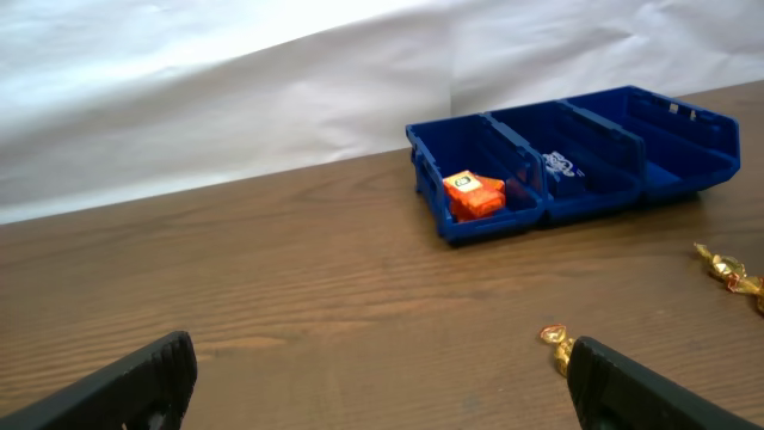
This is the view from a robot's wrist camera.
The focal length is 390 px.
So is the tray at (621, 157) left of the fingers, or right of them?
(A) right
(B) left
Answer: A
Is the gold candies at (555, 342) positioned to the left or right of the gripper in this frame?
(A) right
(B) left
Answer: A
how far ahead along the gripper direction is the gold candies at (555, 342)
(A) 0.148 m
(B) 0.309 m
(C) 0.071 m
Answer: A
What's the along-axis gap between the gripper tips and the tray at (621, 157)?
(A) 1.401 m
(B) 0.667 m
(C) 0.318 m
(D) 0.151 m
Answer: C
